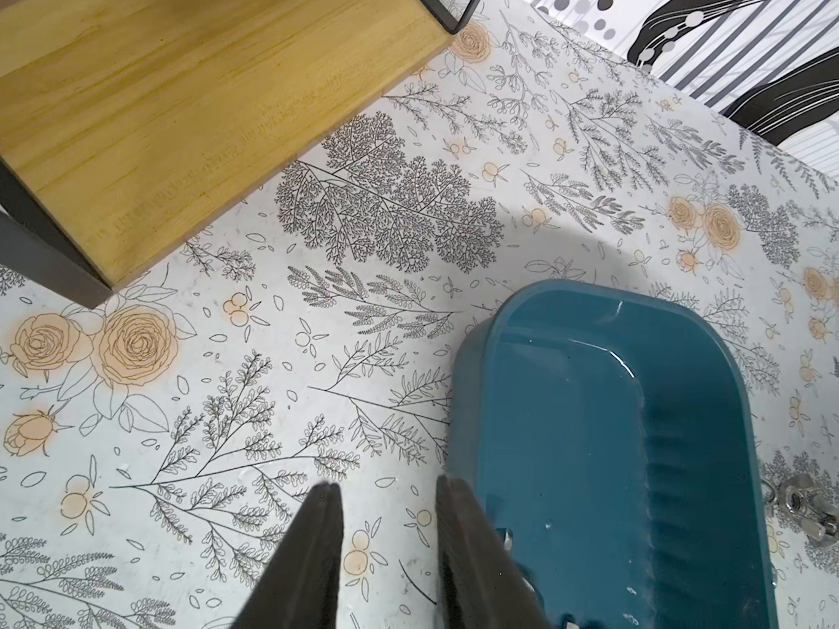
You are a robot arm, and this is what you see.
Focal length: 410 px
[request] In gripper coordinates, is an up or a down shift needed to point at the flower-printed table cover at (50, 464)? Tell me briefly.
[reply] It's down in the gripper's frame.
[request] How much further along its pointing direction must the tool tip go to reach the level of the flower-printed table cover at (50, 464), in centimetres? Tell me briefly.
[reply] About 7.0 cm along the axis.
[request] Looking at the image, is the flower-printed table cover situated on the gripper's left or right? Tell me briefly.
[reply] For the flower-printed table cover, it's left.
